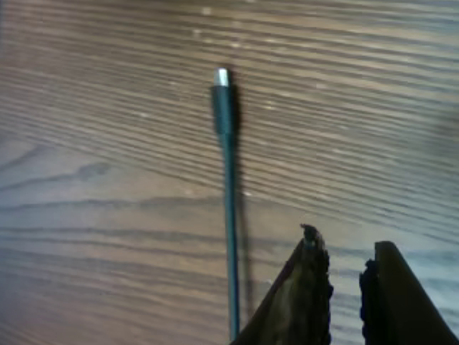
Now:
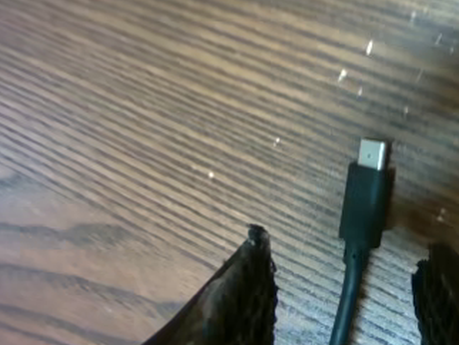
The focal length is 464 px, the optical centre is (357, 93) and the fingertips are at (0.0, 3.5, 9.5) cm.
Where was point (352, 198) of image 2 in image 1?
[214, 107]
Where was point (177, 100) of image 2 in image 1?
[112, 73]
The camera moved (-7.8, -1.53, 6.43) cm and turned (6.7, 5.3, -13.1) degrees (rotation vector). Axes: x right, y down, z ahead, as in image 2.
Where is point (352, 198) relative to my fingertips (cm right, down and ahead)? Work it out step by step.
Match in image 1: (214, 107)
Lens distortion: small
Without the rotation = (214, 107) rotated by (-6.7, -5.3, 13.1) degrees = (159, 123)
Parallax in x = 159 - 352 = -193 px
Pixels from centre = 159 - 357 = -198 px
Depth = (focal length * move right - pixels from centre * move ahead) / parallax = (464 * (-7.8) - (-198) * 6.43) / (-193) = (-3619.2 - (-1273.14)) / (-193) = -2346.06 / (-193) = 12.2 cm
Right of the camera = (x - centre x) * depth / focal length = (352 - 357) * 12.2 / 464 = -0.1 cm
Down from the camera = (y - centre y) * depth / focal length = (198 - 93) * 12.2 / 464 = 2.8 cm
Offset = (right, down, depth) - fingertips = (-0.1, 2.8, 12.2) - (0.0, 3.5, 9.5) = (-0.1, -0.7, 2.7) cm
Between the fingers? no
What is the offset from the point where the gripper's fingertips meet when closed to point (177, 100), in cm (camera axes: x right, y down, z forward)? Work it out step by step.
Match in image 1: (112, 73)
Lens distortion: small
Without the rotation = (112, 73) rotated by (-6.7, -5.3, 13.1) degrees = (61, 64)
Parallax in x = 61 - 177 = -116 px
Pixels from centre = 61 - 357 = -296 px
Depth = (focal length * move right - pixels from centre * move ahead) / parallax = (464 * (-7.8) - (-296) * 6.43) / (-116) = (-3619.2 - (-1903.28)) / (-116) = -1715.92 / (-116) = 14.8 cm
Right of the camera = (x - centre x) * depth / focal length = (177 - 357) * 14.8 / 464 = -5.7 cm
Down from the camera = (y - centre y) * depth / focal length = (100 - 93) * 14.8 / 464 = 0.2 cm
Offset = (right, down, depth) - fingertips = (-5.7, 0.2, 14.8) - (0.0, 3.5, 9.5) = (-5.7, -3.3, 5.3) cm
Between the fingers? no
